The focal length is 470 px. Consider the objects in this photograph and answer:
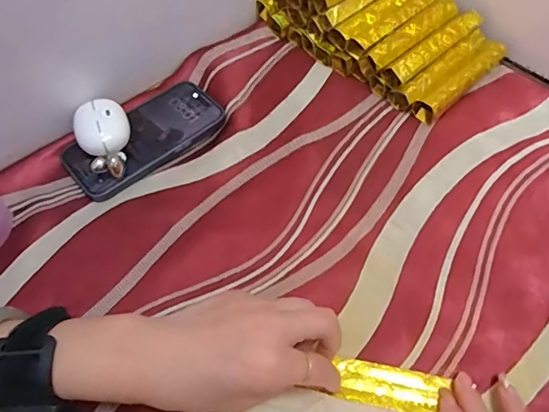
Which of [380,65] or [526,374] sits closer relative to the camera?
[526,374]

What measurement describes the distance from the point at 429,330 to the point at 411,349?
0.065 feet

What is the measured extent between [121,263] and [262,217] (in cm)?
11.7

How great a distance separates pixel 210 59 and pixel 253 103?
70mm

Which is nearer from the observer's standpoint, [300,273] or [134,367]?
[134,367]

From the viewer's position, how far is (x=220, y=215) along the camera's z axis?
393mm

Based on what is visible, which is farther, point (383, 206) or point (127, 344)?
point (383, 206)

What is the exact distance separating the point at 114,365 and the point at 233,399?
7.0 centimetres

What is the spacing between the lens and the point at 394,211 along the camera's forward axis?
392mm

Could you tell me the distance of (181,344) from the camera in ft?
0.882

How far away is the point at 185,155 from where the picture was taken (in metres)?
0.428

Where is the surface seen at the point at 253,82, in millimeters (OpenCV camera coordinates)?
(-22, -129, 481)

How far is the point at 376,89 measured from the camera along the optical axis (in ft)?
1.539

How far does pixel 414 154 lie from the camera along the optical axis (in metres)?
0.427

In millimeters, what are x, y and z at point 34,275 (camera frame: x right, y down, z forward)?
(-186, 53, 365)

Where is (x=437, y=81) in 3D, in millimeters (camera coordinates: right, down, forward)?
(161, -124, 454)

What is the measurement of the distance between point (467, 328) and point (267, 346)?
158 millimetres

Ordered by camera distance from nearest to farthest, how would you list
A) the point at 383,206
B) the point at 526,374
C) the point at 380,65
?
the point at 526,374
the point at 383,206
the point at 380,65

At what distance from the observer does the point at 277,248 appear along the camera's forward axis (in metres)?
0.376

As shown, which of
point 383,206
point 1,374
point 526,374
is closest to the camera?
point 1,374

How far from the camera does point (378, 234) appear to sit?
0.379m

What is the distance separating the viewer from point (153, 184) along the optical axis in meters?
0.411

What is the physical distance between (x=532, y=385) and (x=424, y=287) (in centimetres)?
9.0
